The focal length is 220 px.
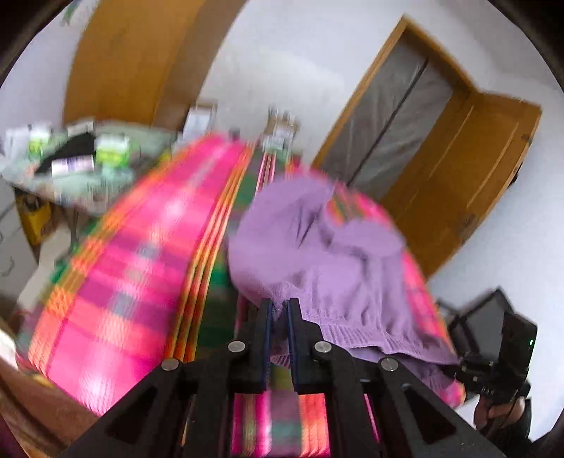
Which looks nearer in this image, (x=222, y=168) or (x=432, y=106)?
(x=222, y=168)

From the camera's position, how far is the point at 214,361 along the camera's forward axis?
0.067 m

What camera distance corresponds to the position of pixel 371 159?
5.457 feet

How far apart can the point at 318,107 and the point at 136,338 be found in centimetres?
151.9

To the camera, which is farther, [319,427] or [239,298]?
[239,298]

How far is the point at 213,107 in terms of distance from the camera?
117.4cm

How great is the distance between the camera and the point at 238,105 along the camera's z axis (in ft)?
4.003

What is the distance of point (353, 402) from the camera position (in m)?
0.049

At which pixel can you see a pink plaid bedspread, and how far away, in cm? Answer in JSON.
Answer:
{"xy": [134, 264], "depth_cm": 20.8}

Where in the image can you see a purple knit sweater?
(317, 247)

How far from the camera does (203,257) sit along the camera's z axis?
0.264m

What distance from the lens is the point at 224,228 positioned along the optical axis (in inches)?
12.74

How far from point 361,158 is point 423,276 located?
1114 mm

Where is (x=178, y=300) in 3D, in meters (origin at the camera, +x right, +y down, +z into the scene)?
(-0.107, 0.057, 0.208)

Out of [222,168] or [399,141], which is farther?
[399,141]

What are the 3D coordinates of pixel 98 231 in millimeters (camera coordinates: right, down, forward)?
(-233, -19, 206)

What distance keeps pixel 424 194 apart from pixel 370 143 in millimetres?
631

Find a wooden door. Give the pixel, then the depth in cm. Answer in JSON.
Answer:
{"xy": [458, 176], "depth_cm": 100.0}

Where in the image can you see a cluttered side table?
(71, 159)

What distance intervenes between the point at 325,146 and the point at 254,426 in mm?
1558

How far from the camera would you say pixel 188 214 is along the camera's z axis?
0.309m
